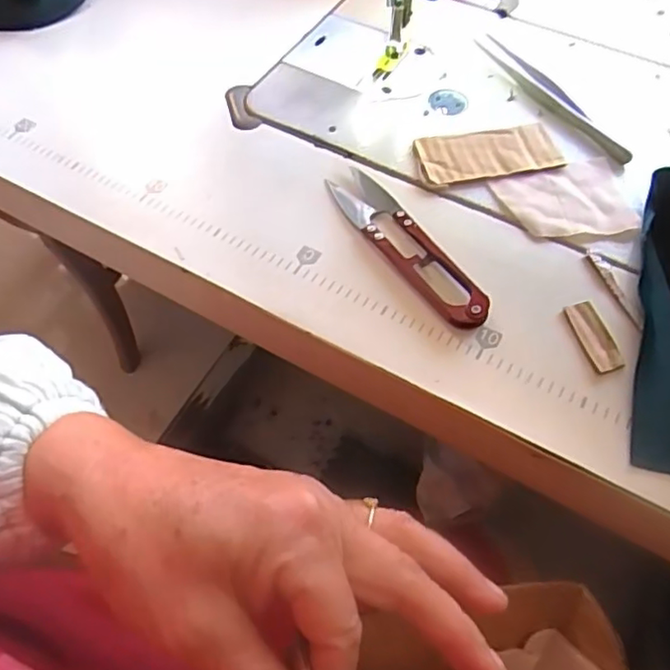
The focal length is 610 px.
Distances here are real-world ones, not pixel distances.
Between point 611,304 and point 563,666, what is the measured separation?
16.6cm

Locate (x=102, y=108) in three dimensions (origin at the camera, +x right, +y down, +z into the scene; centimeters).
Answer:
(-14.8, -14.4, 38.8)

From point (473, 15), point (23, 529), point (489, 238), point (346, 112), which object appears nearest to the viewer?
point (23, 529)

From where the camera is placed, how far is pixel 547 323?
29.3cm

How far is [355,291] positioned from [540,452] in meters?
0.114

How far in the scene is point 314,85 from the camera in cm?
38.9

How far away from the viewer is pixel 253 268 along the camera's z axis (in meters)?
0.313

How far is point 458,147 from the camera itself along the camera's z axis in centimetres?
35.4

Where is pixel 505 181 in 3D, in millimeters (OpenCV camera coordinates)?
(95, -85, 339)

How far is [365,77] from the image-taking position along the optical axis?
1.288 ft

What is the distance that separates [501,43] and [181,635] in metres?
0.402

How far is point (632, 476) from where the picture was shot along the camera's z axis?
25.0 cm

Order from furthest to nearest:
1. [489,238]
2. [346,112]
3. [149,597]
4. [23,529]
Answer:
[346,112], [489,238], [23,529], [149,597]

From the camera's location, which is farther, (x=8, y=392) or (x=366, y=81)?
(x=366, y=81)

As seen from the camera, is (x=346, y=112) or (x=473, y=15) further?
(x=473, y=15)

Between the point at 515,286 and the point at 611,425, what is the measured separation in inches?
3.21

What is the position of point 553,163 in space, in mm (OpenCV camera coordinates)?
(122, -96, 343)

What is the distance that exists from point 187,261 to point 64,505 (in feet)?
0.460

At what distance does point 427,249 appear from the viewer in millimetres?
312

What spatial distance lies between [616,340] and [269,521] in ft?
0.606

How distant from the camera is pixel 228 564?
0.642 ft

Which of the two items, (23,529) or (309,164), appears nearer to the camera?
(23,529)

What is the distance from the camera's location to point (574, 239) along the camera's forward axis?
0.319m
